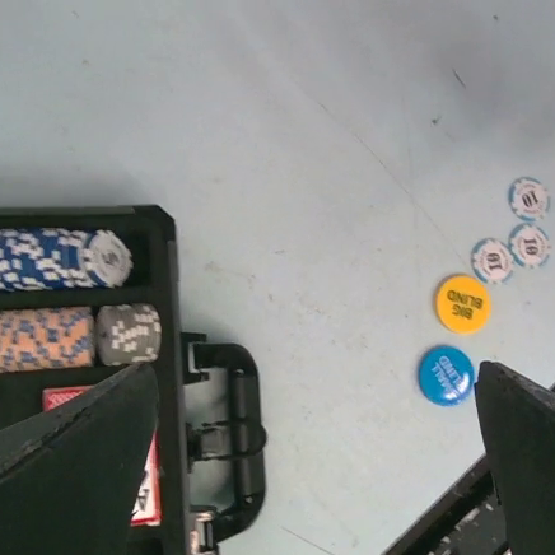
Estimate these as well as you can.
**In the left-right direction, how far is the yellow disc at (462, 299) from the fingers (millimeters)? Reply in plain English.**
That's 124 millimetres to the right.

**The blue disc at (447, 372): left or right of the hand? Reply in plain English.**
That's right.

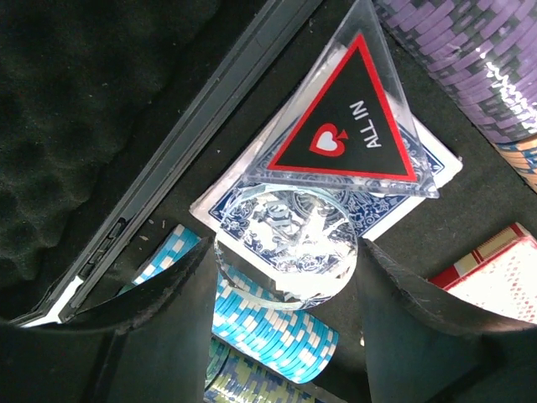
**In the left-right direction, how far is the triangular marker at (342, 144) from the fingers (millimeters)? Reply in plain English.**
That's 19 millimetres to the right.

